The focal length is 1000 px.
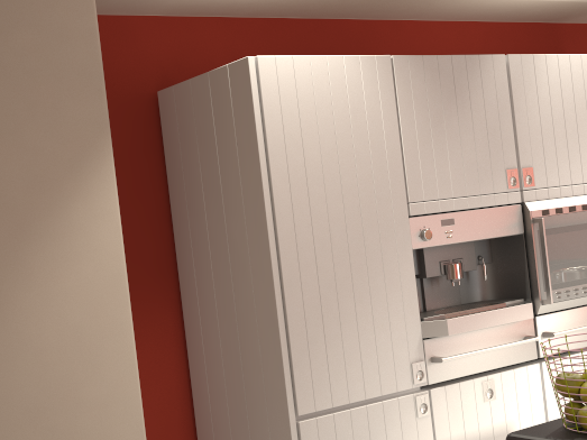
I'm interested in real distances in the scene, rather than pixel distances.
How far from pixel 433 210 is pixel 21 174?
1.59 meters

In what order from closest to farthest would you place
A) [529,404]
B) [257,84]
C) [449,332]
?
[257,84] < [449,332] < [529,404]

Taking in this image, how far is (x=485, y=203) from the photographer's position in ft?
13.4

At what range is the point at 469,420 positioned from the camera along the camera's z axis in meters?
3.97

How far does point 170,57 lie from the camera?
4.14 m

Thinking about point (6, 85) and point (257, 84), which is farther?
point (257, 84)

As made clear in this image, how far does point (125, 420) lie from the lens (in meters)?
3.46

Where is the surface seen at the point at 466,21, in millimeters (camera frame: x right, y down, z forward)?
(876, -1006, 5131)

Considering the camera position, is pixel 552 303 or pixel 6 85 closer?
pixel 6 85

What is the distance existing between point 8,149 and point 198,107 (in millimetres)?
812

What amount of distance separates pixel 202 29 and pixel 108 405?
1692 millimetres

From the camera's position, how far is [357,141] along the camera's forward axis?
3.74m

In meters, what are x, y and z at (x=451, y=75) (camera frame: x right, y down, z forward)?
(0.63, -0.58, 4.04)

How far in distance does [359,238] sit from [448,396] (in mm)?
746

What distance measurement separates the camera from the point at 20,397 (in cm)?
325

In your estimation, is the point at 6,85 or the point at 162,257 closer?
the point at 6,85

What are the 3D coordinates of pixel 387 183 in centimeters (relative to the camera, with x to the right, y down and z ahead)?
(36, -14, 381)

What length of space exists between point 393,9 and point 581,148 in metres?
1.05

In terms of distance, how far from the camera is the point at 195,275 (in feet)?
13.0

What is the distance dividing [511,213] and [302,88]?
1.13m

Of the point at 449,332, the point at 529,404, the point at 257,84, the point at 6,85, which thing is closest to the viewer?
the point at 6,85

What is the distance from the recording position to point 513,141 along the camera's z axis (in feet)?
13.8

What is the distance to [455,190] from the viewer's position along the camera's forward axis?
4.00 metres
